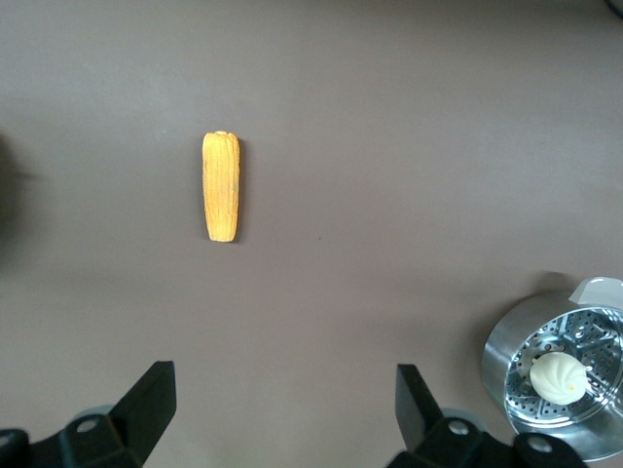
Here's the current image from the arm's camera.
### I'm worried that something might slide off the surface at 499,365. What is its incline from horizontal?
approximately 87 deg

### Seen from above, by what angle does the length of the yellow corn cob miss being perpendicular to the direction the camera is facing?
approximately 88 deg

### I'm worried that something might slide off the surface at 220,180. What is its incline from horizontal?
approximately 6 deg

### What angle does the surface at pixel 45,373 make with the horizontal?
approximately 0 deg

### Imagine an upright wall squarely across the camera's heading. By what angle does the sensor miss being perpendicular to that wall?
approximately 9 deg

